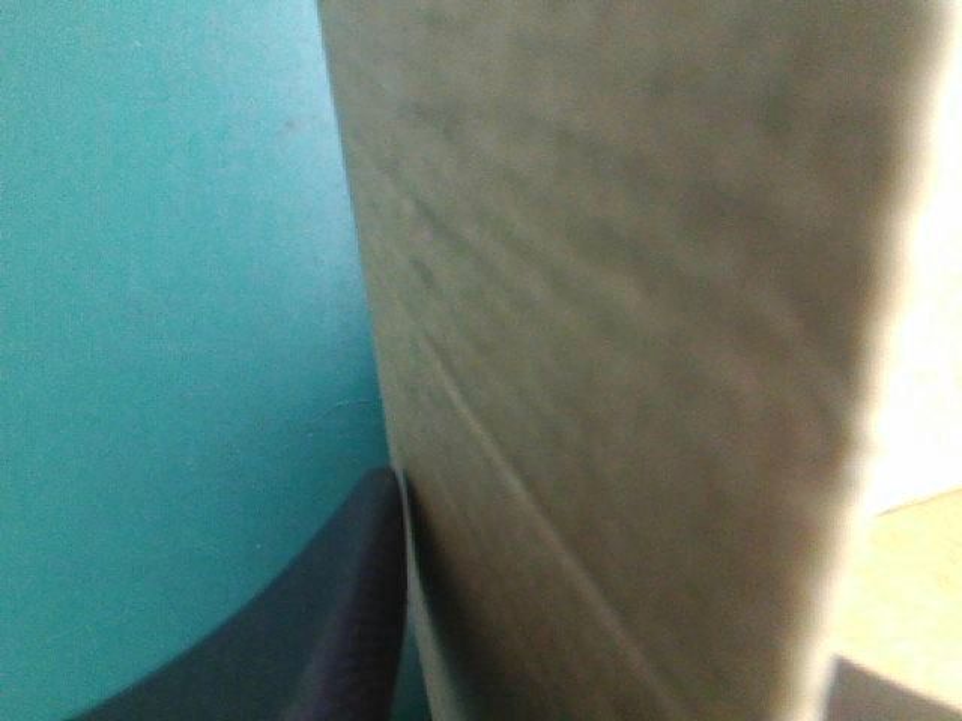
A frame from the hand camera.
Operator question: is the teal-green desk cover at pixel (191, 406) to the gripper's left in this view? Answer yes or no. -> yes
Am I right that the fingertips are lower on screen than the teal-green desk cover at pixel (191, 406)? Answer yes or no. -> yes
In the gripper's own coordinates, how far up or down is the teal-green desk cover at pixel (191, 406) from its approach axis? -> 3.0 cm down
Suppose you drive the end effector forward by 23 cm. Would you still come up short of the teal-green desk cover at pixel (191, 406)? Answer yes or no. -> no
